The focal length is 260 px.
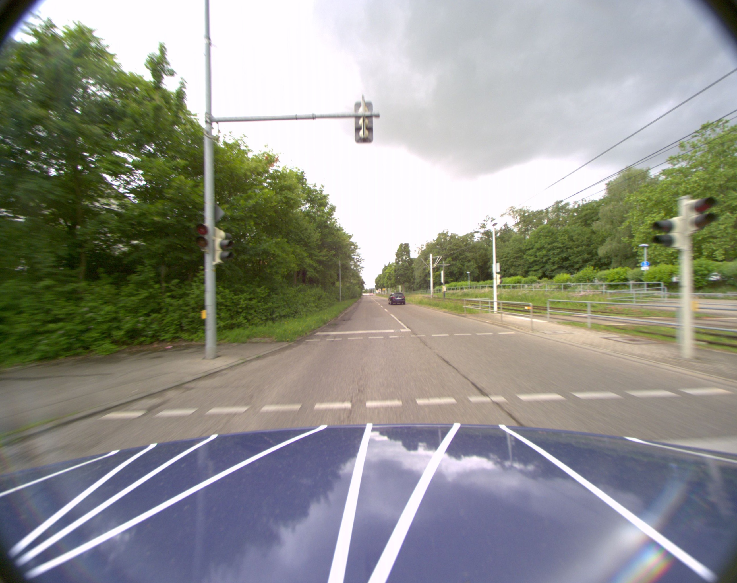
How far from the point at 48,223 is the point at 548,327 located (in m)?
18.4

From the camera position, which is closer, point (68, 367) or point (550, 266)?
point (68, 367)

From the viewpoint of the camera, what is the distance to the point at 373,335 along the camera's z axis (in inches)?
402

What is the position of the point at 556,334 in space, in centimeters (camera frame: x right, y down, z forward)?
(636, 138, 883)

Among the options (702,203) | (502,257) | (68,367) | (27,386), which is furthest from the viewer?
(502,257)

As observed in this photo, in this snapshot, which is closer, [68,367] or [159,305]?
[68,367]

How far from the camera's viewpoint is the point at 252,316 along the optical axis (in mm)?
9811

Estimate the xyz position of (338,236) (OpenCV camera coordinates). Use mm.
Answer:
(-2930, -5355, 24050)

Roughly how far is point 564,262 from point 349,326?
2503 inches

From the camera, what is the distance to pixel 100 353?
21.9 feet

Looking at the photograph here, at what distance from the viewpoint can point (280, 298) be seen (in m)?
11.8

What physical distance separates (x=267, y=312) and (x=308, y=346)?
11.3 feet

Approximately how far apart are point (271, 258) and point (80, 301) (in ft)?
18.4

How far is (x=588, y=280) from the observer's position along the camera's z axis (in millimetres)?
25240

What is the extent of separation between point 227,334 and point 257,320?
1.51 m

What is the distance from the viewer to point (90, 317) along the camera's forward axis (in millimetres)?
6783

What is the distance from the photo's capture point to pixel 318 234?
57.5 feet

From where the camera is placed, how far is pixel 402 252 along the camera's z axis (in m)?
45.6

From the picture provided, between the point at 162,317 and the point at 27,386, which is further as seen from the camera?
the point at 162,317

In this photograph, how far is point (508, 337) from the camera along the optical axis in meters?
9.13

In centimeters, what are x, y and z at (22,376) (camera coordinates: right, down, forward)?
(-739, 175, 549)

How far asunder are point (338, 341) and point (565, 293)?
23132 millimetres

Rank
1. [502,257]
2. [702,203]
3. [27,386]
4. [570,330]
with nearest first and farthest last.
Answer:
1. [27,386]
2. [570,330]
3. [702,203]
4. [502,257]
